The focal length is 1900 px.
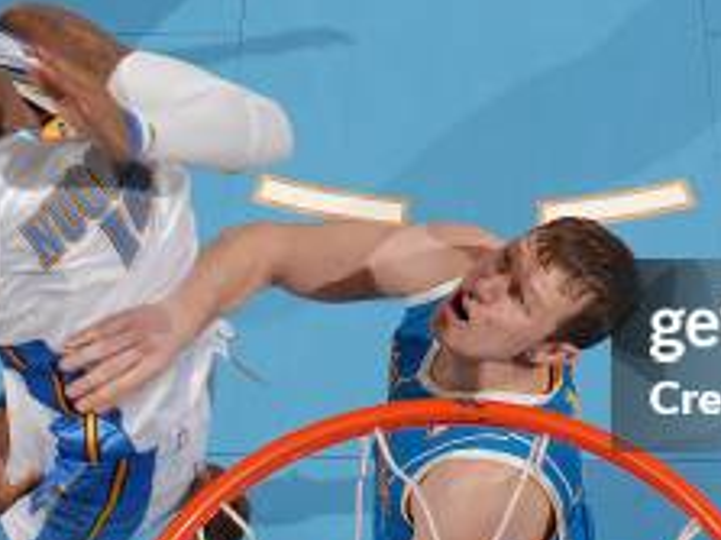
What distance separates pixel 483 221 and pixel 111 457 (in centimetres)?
170

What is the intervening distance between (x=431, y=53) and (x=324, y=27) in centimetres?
35

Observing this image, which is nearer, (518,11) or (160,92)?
(160,92)

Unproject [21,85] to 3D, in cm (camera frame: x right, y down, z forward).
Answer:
(-71, -38, 397)

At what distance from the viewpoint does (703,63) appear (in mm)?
5886

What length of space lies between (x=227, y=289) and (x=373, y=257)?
345 millimetres

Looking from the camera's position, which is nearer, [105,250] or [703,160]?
[105,250]

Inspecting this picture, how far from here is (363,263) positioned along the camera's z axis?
13.9 feet

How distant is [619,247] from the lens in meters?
3.78

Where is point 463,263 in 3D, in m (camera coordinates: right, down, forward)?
(0.23, -0.01, 4.19)

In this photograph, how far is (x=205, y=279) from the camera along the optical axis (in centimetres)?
410

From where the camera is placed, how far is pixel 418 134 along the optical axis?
18.9 ft

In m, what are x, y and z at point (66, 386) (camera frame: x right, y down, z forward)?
(-0.62, 0.25, 4.09)

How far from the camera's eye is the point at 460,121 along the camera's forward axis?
228 inches

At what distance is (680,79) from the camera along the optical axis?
19.2 ft

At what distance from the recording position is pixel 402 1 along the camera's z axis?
6076 millimetres

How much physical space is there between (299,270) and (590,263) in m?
0.77

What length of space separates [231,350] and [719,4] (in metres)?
1.97

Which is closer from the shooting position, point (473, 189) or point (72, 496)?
point (72, 496)

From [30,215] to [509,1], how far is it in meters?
2.65

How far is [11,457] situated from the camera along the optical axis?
172 inches
